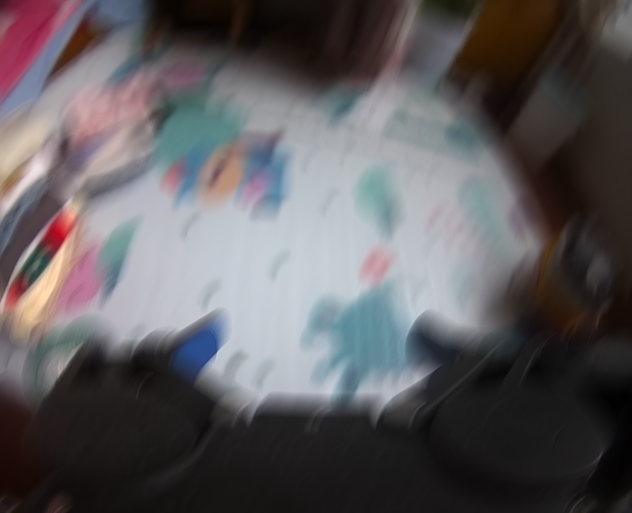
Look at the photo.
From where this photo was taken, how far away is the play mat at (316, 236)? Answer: 587mm
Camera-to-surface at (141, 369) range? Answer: 79mm
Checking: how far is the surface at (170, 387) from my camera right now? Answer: 69mm
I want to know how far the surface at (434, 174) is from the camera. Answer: 801mm
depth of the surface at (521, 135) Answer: 1173mm
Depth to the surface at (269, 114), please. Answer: 766mm
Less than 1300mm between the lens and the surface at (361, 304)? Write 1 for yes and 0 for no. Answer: 1
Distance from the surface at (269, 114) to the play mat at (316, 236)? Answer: 430mm
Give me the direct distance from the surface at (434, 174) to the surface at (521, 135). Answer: 902mm
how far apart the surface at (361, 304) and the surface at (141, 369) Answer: 478mm
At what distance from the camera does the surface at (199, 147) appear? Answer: 645mm
